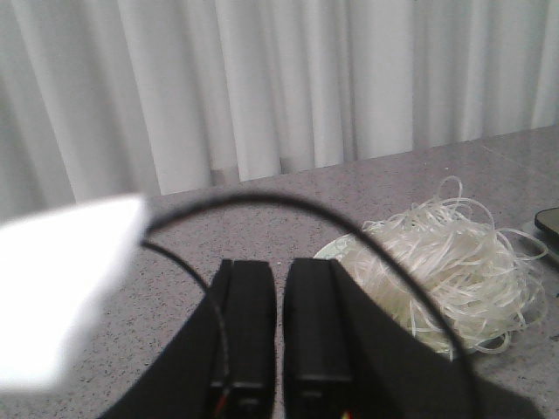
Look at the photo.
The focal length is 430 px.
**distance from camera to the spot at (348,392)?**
7.8 centimetres

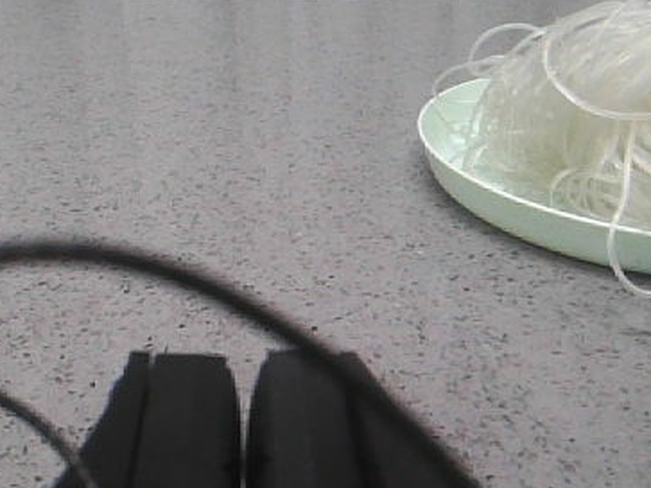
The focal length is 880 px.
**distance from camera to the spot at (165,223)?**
33.3 centimetres

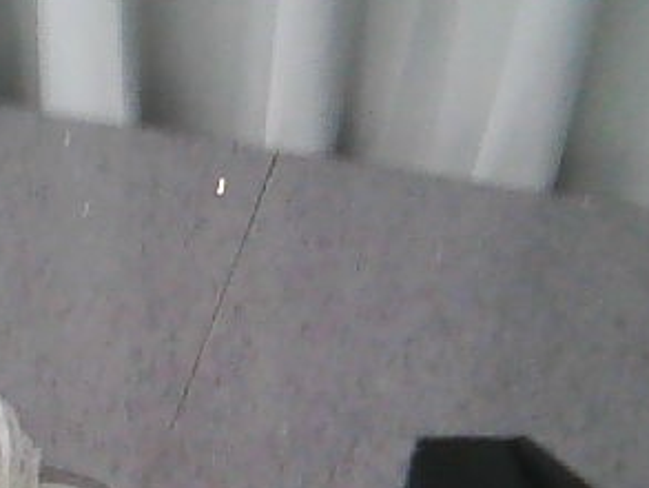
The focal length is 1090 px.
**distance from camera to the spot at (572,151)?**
71.4 centimetres

